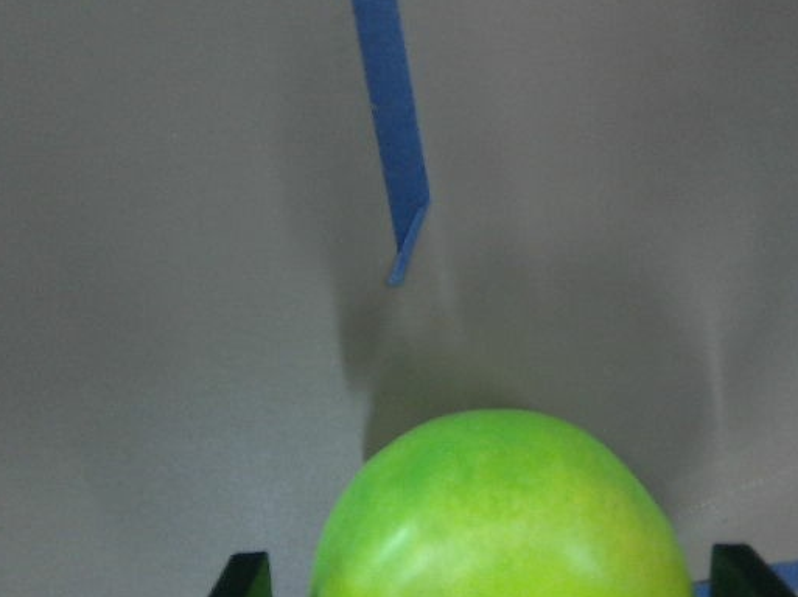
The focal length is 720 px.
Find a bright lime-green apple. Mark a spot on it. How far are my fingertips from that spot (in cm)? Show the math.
Where the fingertips would meet: at (487, 570), depth ≈ 16.0 cm
Bright lime-green apple: at (493, 546), depth ≈ 13.9 cm
Ahead = object depth - fingertip depth = 13.9 - 16.0 = -2.1 cm
Right of the fingertips ≈ 0.0 cm
Down from the fingertips ≈ -1.2 cm
Straight-line distance = √(ahead² + right² + down²) = √((-2.1)² + 0.0² + (-1.2)²) = 2.4 cm
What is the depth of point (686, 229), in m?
0.168
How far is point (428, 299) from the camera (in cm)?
17.4
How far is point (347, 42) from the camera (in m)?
0.158
